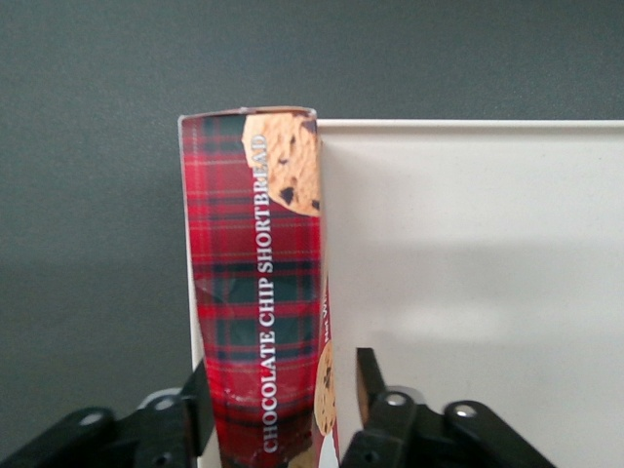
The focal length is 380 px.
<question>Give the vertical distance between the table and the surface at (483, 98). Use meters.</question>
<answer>About 0.000 m.</answer>
